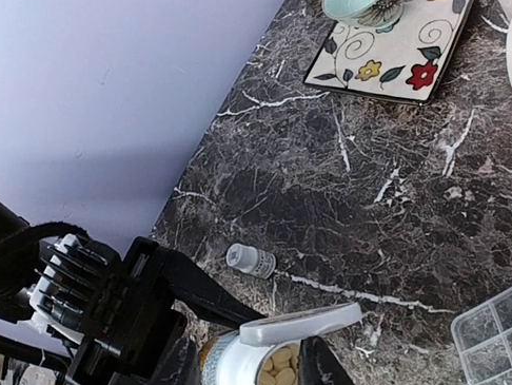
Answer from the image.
For the small white bottle at column 252, row 261 and the white pill bottle at column 233, row 359 to be equally far from the camera by moving only the small white bottle at column 252, row 261, should the small white bottle at column 252, row 261 go toward the camera or away from the camera?
=> Toward the camera.
If depth is the z coordinate along the optical axis, pointing away from the lens, is the depth of the floral tile at column 397, row 62 higher than that of the white pill bottle at column 233, row 359?
=> Yes.
Treating the picture as a map oriented with north at the top, which is further south: the floral tile at column 397, row 62 or the small white bottle at column 252, row 261?
=> The small white bottle.
If things can only be pushed rightward in the camera's view, which of the floral tile at column 397, row 62 or the white pill bottle at column 233, row 359 should be pushed to widen the gap between them?
=> The floral tile.
A tight bounding box around the floral tile at column 397, row 62 must grow to also include the small white bottle at column 252, row 261. Which side edge has to be pushed outward, the left or right one?
=> Left.
